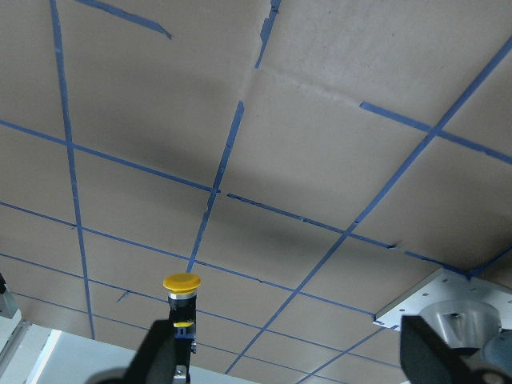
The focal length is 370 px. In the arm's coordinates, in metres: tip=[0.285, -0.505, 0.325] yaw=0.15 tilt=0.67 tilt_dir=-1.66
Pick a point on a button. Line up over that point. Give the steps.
Button: pixel (182, 282)
Where the gripper would land: (325, 31)
Gap right in the picture ≈ -0.146 m
Gap up in the picture ≈ -0.263 m
Picture right, in the arm's axes = (cos(yaw), sin(yaw)) = (cos(0.15), sin(0.15)) = (0.989, 0.149)
Picture up, in the arm's axes = (-sin(yaw), cos(yaw)) = (-0.149, 0.989)
Move = gap right × picture right + gap up × picture up = -0.146 × (0.989, 0.149) + (-0.263) × (-0.149, 0.989) = (-0.105, -0.282) m
Goal = tip + move = (0.285, -0.505) + (-0.105, -0.282) = (0.180, -0.787) m
Distance to move = √((-0.105)² + (-0.282)²) = 0.301 m
Already lined up (within 0.02 m)? 0.301 ≥ 0.02, so no
